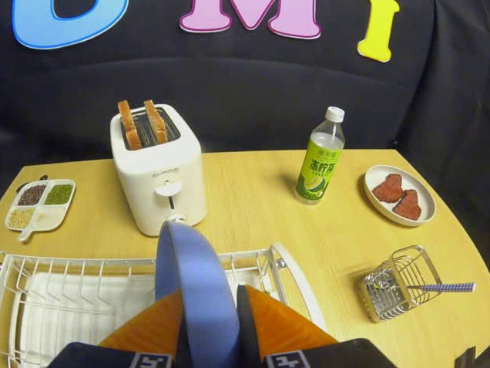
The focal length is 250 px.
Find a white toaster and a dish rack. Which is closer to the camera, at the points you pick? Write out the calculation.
White toaster: pixel (159, 168), depth ≈ 32.2 cm
Dish rack: pixel (63, 299), depth ≈ 28.9 cm
Compare the depths: 28.9 < 32.2
Closer to the camera: dish rack
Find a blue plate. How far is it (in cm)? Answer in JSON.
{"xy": [210, 344], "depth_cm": 8.5}
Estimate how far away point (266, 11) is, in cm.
42.2
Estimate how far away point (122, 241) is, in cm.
40.2
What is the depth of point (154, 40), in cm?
43.4
